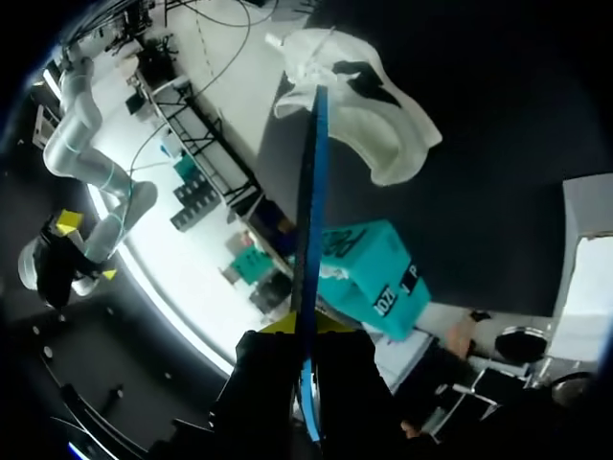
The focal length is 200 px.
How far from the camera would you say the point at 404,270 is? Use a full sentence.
Seen from the camera, the point at 404,270 lies at a depth of 44.5 cm.
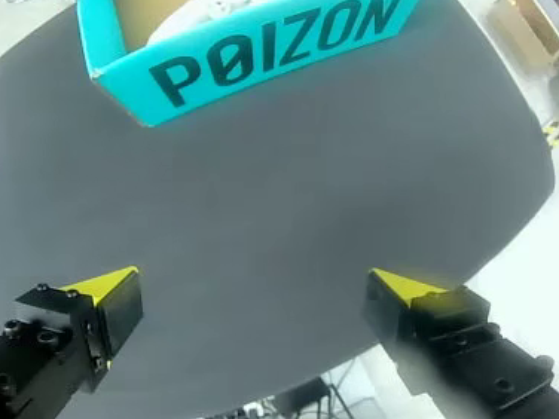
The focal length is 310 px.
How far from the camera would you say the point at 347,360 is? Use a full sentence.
Seen from the camera, the point at 347,360 lies at a depth of 38.0 cm.
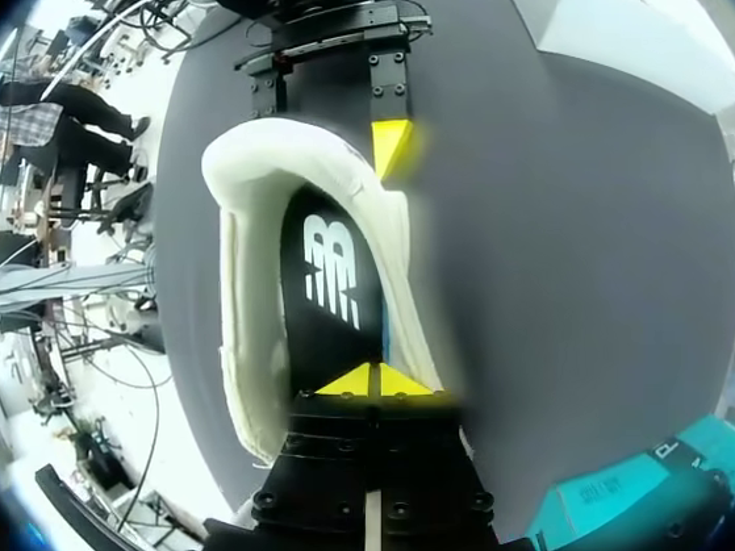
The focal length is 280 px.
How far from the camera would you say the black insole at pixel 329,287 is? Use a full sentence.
Seen from the camera, the black insole at pixel 329,287 lies at a depth of 14.5 cm.
